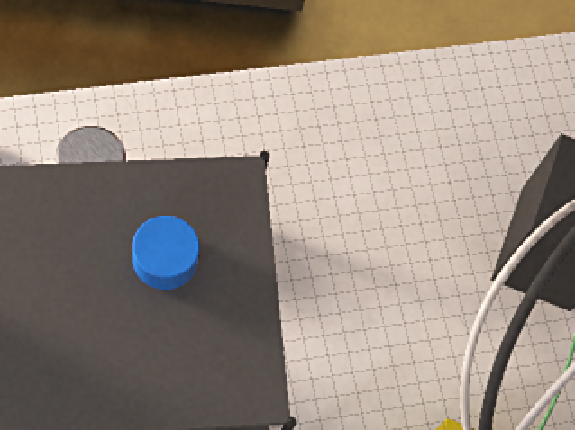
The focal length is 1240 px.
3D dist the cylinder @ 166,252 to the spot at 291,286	27 cm
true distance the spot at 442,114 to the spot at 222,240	41 cm
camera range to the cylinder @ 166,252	115 cm
